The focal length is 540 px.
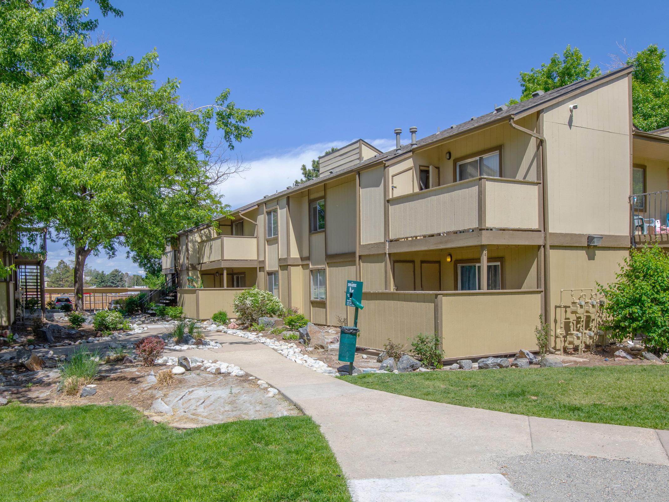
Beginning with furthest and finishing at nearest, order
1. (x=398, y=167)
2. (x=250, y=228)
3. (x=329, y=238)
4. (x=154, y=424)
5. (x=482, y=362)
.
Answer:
(x=250, y=228) > (x=329, y=238) > (x=398, y=167) > (x=482, y=362) > (x=154, y=424)

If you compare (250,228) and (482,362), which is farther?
(250,228)

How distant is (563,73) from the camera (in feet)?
108

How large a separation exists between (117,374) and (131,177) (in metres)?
5.27

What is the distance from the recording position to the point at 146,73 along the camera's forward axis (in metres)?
21.2

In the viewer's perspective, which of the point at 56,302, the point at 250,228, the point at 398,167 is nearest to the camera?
the point at 398,167

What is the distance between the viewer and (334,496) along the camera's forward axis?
4789mm

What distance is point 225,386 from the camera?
384 inches

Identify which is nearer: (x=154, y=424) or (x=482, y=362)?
(x=154, y=424)

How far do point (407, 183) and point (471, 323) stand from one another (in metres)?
5.78

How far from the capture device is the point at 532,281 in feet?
43.1

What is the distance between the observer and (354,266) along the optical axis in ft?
59.8

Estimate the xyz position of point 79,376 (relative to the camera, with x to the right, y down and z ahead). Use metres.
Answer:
(-4.75, 2.33, 10.00)

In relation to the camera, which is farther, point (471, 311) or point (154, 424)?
point (471, 311)

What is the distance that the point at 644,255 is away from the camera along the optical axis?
42.5 feet

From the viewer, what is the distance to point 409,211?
576 inches

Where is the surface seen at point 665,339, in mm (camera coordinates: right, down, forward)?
(7366, 1975, 11945)

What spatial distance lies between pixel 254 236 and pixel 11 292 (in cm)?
1080

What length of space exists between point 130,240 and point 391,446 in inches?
741

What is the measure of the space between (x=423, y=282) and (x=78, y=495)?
12304mm

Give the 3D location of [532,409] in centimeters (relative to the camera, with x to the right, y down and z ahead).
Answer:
(280, 224, 759)

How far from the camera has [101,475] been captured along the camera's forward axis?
603cm

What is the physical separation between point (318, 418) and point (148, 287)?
35.6 m
